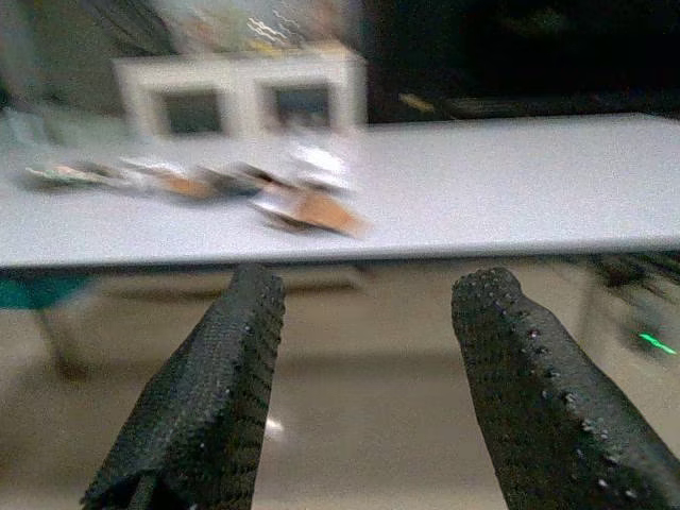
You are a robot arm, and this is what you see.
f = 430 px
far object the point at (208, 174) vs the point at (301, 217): The point at (208, 174).
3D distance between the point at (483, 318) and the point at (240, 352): 50 mm.
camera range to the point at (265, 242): 462 mm.
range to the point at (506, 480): 77 mm.
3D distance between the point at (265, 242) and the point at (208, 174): 216 mm.
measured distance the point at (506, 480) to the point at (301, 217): 423 mm.
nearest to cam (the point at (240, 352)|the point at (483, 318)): The point at (240, 352).
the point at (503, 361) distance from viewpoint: 78 mm.
